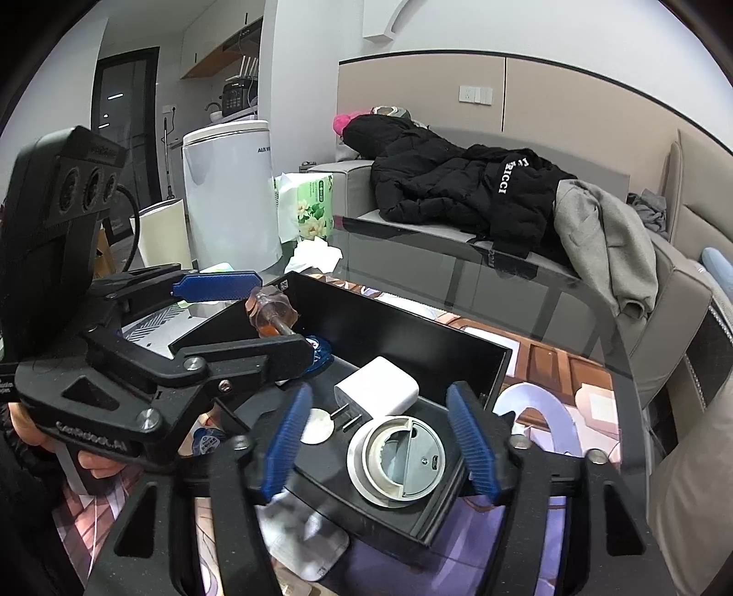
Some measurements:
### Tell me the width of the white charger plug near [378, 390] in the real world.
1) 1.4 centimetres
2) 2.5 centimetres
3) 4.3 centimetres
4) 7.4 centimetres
3) 4.3 centimetres

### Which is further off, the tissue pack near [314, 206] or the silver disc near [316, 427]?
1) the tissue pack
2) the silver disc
1) the tissue pack

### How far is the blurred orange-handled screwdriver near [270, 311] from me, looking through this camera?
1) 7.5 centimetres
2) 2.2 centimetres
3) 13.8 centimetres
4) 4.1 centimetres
3) 13.8 centimetres

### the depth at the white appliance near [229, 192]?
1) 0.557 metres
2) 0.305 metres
2) 0.305 metres

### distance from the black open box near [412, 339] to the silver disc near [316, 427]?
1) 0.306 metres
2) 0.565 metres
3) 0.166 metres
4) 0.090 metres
4) 0.090 metres

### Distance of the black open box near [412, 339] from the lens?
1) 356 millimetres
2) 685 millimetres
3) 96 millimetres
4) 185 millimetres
4) 185 millimetres

